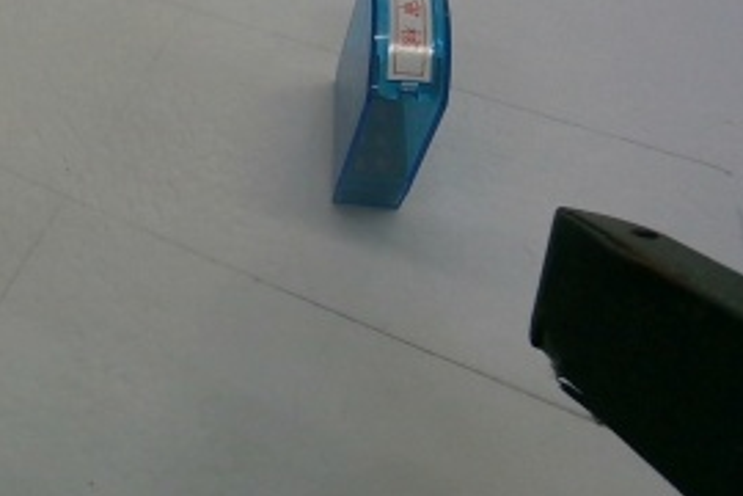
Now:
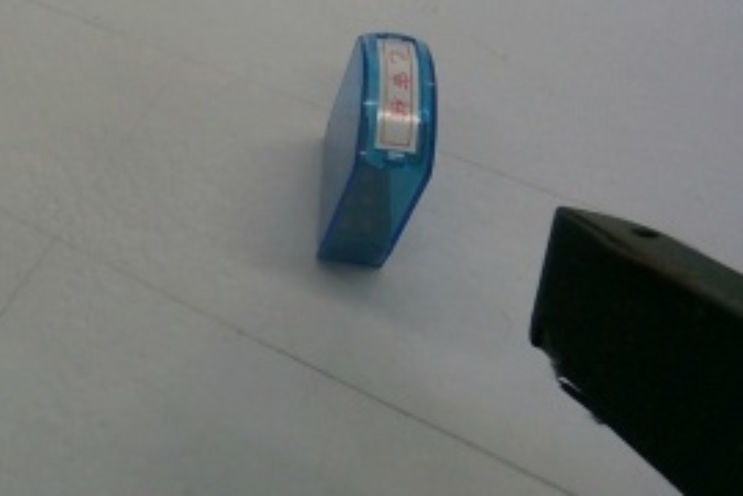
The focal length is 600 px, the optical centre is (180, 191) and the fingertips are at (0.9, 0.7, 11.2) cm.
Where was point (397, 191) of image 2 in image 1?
[412, 123]
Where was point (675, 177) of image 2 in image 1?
[703, 101]
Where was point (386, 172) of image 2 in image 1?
[400, 103]
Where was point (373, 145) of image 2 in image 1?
[385, 77]
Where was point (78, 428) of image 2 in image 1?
[98, 381]
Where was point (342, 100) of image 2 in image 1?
[351, 40]
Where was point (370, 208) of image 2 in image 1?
[384, 147]
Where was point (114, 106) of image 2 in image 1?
[118, 61]
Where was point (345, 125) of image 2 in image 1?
[356, 65]
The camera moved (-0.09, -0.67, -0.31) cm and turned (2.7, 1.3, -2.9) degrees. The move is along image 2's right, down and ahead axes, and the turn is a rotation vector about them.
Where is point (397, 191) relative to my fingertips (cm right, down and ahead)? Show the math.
Match in image 1: (412, 123)
Lens distortion: small
Without the rotation = (412, 123) rotated by (-2.7, -1.3, 2.9) degrees = (398, 163)
Disparity in y = 163 - 191 = -28 px
Pixels from centre = 163 - 191 = -28 px
Depth = (focal length * move down - pixels from centre * move ahead) / disparity = (600 * (-0.67) - (-28) * (-0.31)) / (-28) = (-402 - 8.68) / (-28) = -410.68 / (-28) = 14.7 cm
Right of the camera = (x - centre x) * depth / focal length = (397 - 180) * 14.7 / 600 = 5.3 cm
Down from the camera = (y - centre y) * depth / focal length = (191 - 191) * 14.7 / 600 = 0.0 cm
From the fingertips = (right, down, depth) - fingertips = (5.3, 0.0, 14.7) - (0.9, 0.7, 11.2) = (4.4, -0.7, 3.5) cm
If I closed now, would that point be between the fingertips? no
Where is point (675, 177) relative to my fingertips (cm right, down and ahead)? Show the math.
Match in image 1: (703, 101)
Lens distortion: small
Without the rotation = (703, 101) rotated by (-2.7, -1.3, 2.9) degrees = (680, 157)
Disparity in y = 157 - 177 = -20 px
Pixels from centre = 157 - 191 = -34 px
Depth = (focal length * move down - pixels from centre * move ahead) / disparity = (600 * (-0.67) - (-34) * (-0.31)) / (-20) = (-402 - 10.54) / (-20) = -412.54 / (-20) = 20.6 cm
Right of the camera ≈ 17.2 cm
Down from the camera ≈ -0.5 cm
From the fingertips = (right, down, depth) - fingertips = (17.2, -0.5, 20.6) - (0.9, 0.7, 11.2) = (16.3, -1.2, 9.4) cm
If I closed now, would that point be between the fingertips? no
